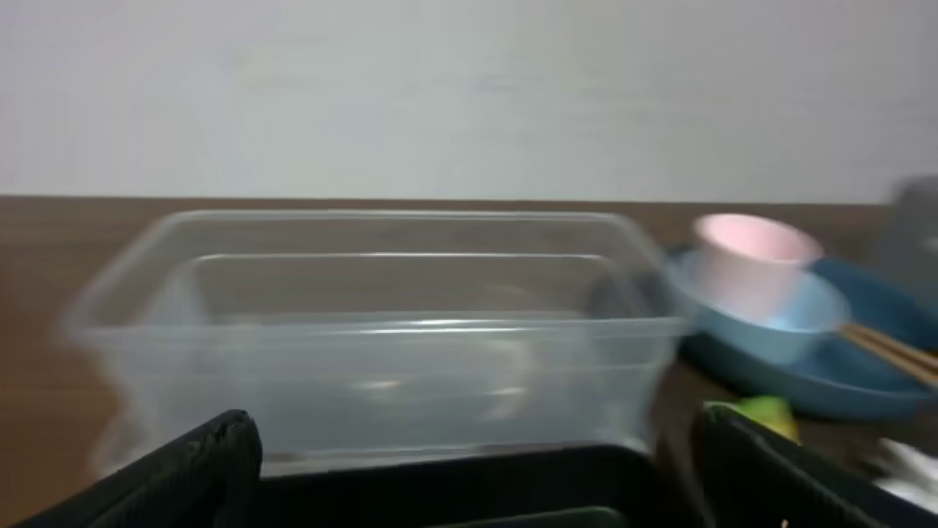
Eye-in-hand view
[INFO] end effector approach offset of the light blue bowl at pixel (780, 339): 8 in
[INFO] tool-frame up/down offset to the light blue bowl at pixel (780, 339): 5 in down
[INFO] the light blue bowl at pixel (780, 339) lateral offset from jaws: 8 in right
